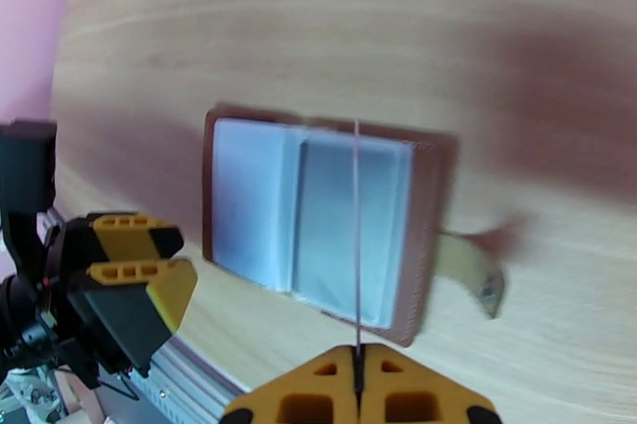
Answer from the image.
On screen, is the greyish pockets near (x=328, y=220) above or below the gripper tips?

above

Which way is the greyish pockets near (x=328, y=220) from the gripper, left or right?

left

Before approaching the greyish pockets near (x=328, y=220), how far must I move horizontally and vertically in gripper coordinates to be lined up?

left by 0.015 metres, down by 0.028 metres

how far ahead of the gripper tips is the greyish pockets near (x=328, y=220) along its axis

0.104 metres

